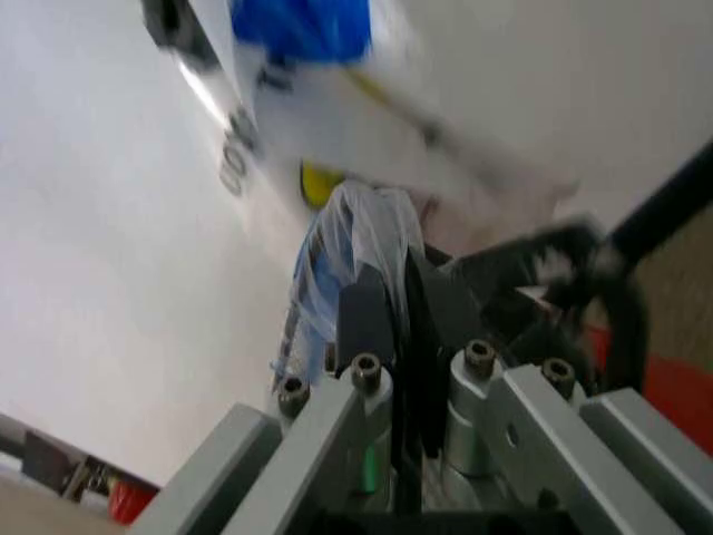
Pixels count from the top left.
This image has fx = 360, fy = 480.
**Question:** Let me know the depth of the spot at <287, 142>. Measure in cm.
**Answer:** ~26.3 cm

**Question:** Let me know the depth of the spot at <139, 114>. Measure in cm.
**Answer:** ~40.4 cm

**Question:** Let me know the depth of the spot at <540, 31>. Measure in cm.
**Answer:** ~33.3 cm

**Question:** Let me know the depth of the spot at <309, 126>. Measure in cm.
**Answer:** ~27.7 cm

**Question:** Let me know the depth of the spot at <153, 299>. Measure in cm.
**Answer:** ~54.2 cm

